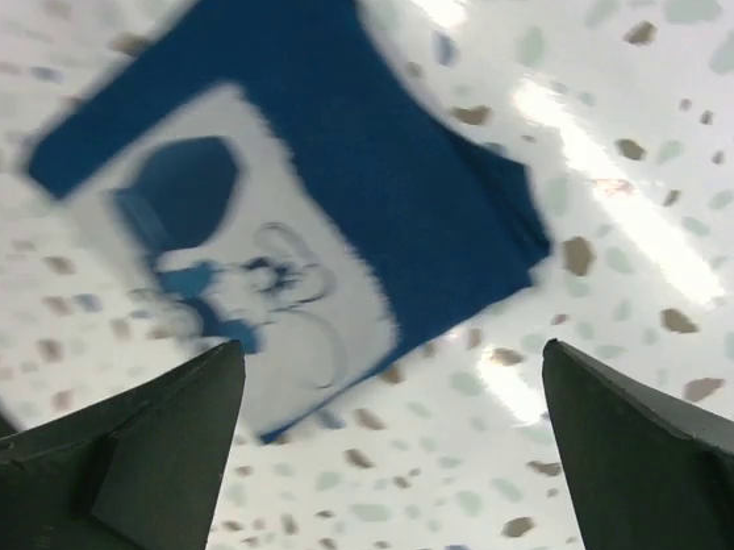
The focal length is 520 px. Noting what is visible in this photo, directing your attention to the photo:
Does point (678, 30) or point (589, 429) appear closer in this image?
point (589, 429)

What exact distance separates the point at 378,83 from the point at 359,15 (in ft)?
0.13

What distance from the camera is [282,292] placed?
0.957ft

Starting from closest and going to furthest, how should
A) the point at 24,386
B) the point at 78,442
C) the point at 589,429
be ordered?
the point at 78,442 → the point at 589,429 → the point at 24,386

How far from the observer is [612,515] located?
9.8 centimetres

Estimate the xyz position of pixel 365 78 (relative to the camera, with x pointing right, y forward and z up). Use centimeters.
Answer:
(-0.1, 25.8, 9.7)

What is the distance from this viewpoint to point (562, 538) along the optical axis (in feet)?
1.01

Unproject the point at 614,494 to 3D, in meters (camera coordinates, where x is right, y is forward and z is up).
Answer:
(0.049, 0.097, -0.043)

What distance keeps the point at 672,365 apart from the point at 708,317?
3.1cm

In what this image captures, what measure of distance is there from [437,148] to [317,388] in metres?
0.15

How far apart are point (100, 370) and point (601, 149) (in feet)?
1.19

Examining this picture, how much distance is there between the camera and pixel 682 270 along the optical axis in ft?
0.83

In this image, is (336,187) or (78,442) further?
(336,187)

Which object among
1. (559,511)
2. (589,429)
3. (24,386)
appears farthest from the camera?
(24,386)

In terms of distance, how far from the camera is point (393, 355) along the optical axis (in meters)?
0.29

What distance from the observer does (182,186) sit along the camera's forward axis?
28.9 centimetres

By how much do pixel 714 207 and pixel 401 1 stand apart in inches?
7.32

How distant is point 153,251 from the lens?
12.18 inches

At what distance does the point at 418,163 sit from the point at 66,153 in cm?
21.7

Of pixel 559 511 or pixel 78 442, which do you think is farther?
pixel 559 511

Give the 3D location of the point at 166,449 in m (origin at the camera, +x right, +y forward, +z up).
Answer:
(-0.038, 0.100, -0.034)

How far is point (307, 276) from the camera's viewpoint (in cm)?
28.7

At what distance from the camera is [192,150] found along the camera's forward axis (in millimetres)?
284
